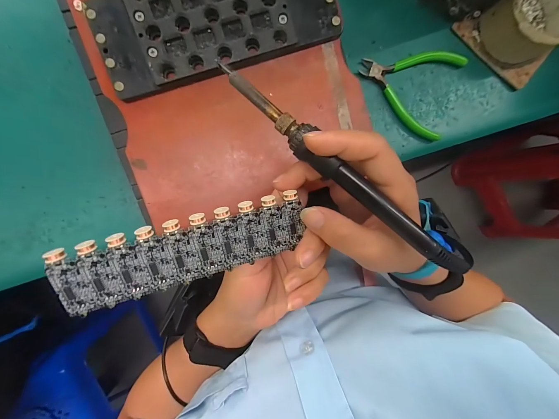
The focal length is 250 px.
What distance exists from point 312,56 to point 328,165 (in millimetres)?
140

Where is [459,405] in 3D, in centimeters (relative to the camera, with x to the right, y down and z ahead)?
(11.3, 12.3, 15.6)

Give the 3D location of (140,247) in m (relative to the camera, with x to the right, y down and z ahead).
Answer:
(-0.086, 0.023, 0.153)

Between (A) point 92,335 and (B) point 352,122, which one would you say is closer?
(B) point 352,122

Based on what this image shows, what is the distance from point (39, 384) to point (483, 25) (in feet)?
3.190

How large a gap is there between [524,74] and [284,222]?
0.340m

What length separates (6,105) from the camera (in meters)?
0.246

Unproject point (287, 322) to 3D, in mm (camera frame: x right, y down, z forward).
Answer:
(7, 106, 233)

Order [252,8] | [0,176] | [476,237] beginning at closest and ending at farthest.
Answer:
[252,8], [0,176], [476,237]

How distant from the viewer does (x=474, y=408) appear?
0.500 ft

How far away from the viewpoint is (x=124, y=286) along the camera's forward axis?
157mm

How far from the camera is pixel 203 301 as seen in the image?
0.832 feet

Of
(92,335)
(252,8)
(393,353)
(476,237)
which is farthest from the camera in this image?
(476,237)

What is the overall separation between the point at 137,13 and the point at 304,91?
0.153 m

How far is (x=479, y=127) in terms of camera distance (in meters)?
0.297

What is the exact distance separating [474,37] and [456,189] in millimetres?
1029

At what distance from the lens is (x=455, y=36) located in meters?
0.279

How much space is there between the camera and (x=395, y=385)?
174 millimetres

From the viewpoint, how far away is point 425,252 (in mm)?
159

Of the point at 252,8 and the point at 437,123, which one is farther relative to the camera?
the point at 437,123

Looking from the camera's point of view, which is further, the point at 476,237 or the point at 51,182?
the point at 476,237

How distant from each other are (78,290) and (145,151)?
130mm

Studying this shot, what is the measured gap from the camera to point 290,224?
179mm
